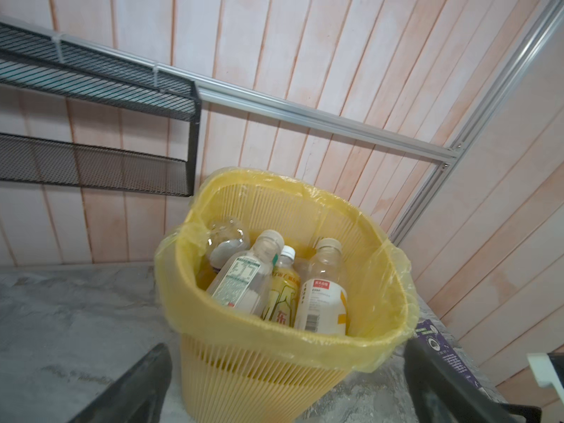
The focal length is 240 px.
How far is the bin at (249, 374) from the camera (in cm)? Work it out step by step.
True size ≈ 26.5 cm
Edges: (165, 317), (408, 260)
Size in pixels = √((408 - 165)² + (317 - 260)²) = 250 px
Depth = focal length × true size / size in pixels = 240 × 26.5 / 250 = 25.4 cm
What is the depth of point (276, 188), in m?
0.385
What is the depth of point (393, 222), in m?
0.857
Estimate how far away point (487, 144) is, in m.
0.657
